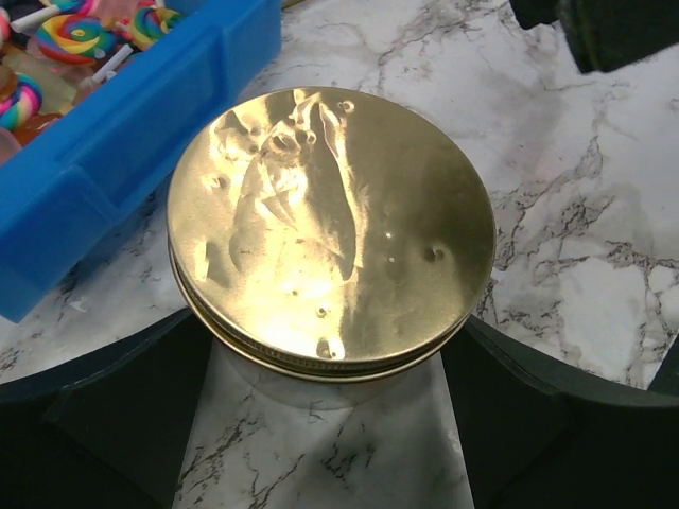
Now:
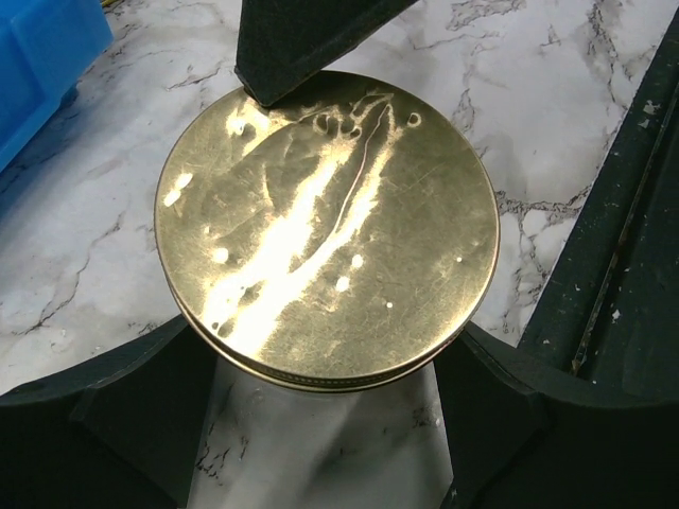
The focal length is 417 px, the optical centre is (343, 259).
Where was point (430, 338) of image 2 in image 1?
moved
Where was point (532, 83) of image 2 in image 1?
[662, 137]
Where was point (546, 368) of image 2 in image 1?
on the gripper
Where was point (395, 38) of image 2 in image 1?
[526, 77]
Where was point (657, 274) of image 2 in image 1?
out of view
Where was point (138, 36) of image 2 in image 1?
[288, 48]
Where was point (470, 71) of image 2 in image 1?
[599, 118]
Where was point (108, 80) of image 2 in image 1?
[261, 85]
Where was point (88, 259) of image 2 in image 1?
hidden
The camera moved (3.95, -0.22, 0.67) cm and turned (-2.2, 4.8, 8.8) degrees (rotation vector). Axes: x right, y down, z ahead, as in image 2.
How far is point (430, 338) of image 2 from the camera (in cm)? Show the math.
In image 1: it moved, so can't triangulate
Depth ~ 9.0 cm
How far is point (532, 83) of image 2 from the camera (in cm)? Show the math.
In image 1: (662, 137)
Lens distortion: small
Without the rotation = (662, 137) rotated by (2.2, -4.8, -8.8) degrees = (592, 84)
Shift in x = 592 - 532 = 60 px
Pixels from centre = 592 - 343 = 249 px
Depth = (focal length * move right - pixels from centre * move ahead) / shift = (417 * 3.95 - 249 * 0.67) / 60 = (1647.15 - 166.83) / 60 = 1480.32 / 60 = 24.7 cm
